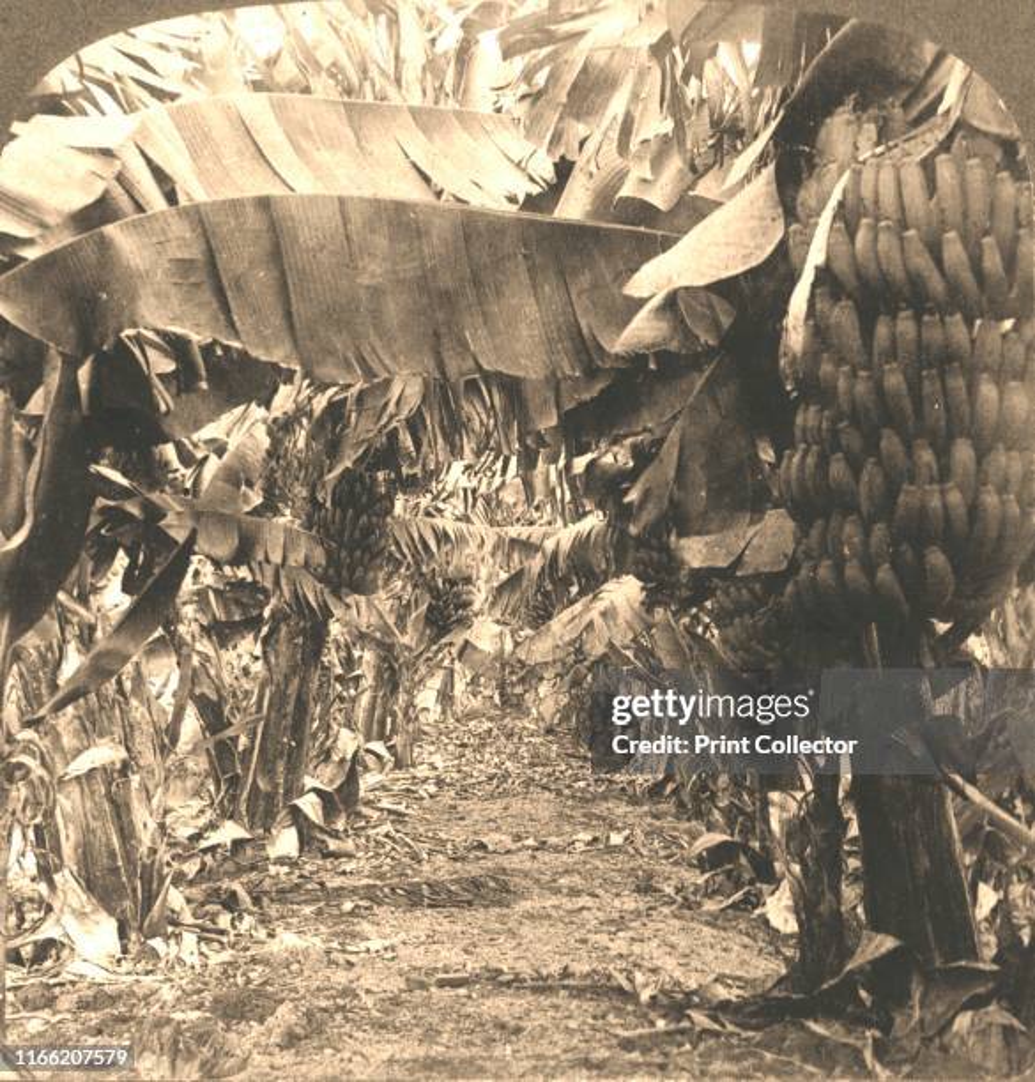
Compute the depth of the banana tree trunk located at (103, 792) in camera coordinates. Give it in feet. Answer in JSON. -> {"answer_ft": 13.3}
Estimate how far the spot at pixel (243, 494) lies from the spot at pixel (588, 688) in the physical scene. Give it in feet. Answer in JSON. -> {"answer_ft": 3.2}
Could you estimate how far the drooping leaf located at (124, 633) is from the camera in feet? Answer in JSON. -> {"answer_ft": 13.2}
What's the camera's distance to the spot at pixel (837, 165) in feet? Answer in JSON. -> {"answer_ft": 12.6}
